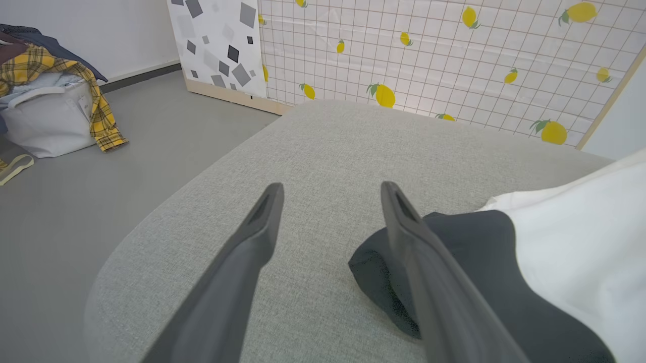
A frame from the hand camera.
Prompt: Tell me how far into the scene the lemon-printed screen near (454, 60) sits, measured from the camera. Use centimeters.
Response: Around 80.2 cm.

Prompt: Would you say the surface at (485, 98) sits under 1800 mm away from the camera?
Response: Yes.

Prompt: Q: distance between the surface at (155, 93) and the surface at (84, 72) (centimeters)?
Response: My estimate is 55.3 cm.

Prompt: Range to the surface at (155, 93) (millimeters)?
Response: Maybe 1377 mm.

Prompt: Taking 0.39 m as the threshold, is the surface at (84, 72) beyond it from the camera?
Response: Yes.

